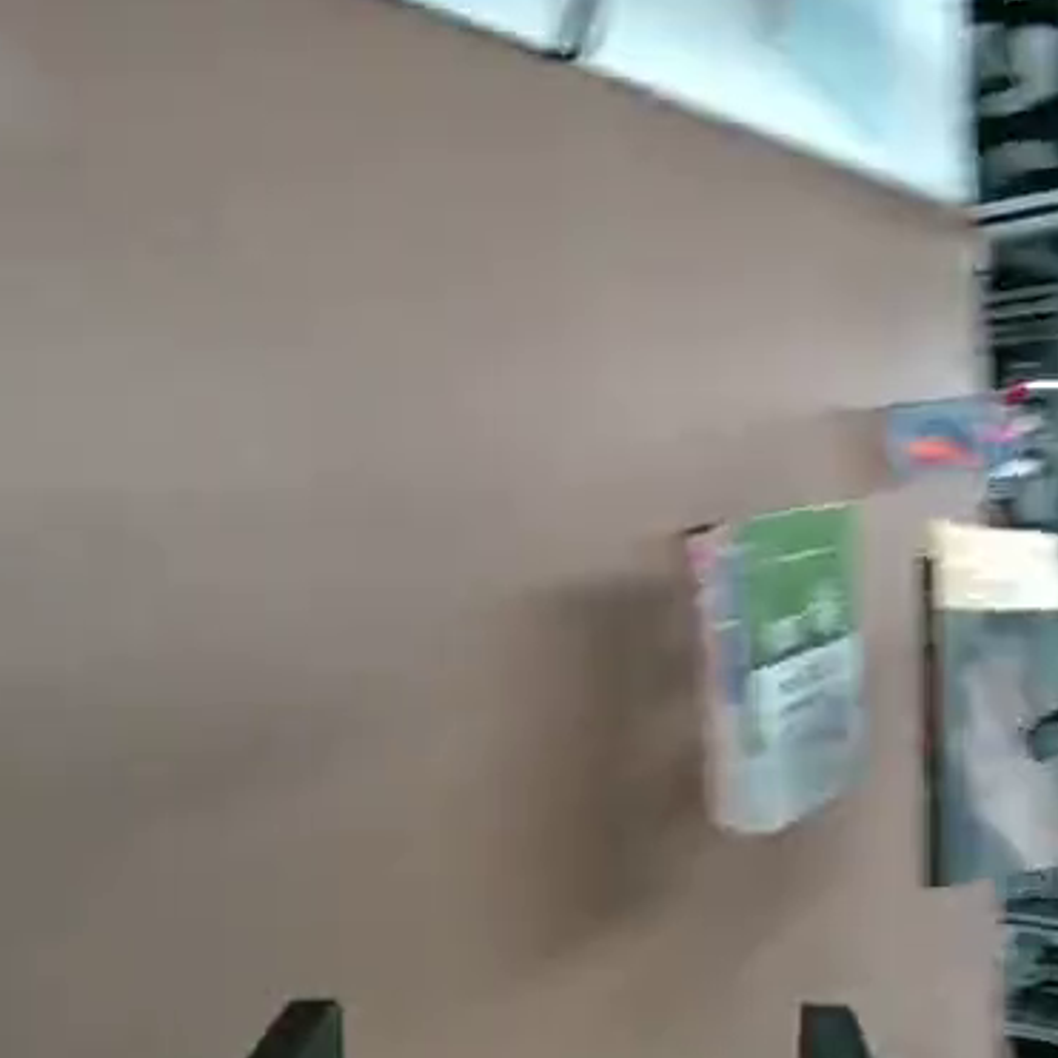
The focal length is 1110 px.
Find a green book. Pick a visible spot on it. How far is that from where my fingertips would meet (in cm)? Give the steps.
Where the fingertips would meet: at (576, 1045), depth: about 15.6 cm
Green book: at (779, 571), depth: about 83.4 cm
Ahead = object depth - fingertip depth = 83.4 - 15.6 = 67.8 cm
Right of the fingertips: about 11.7 cm
Down from the fingertips: about -13.7 cm
Straight-line distance = sqrt(ahead^2 + right^2 + down^2) = sqrt(67.8^2 + 11.7^2 + (-13.7)^2) = 70.2 cm
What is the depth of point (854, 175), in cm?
101.4
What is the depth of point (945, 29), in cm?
118.5
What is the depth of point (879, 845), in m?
1.112
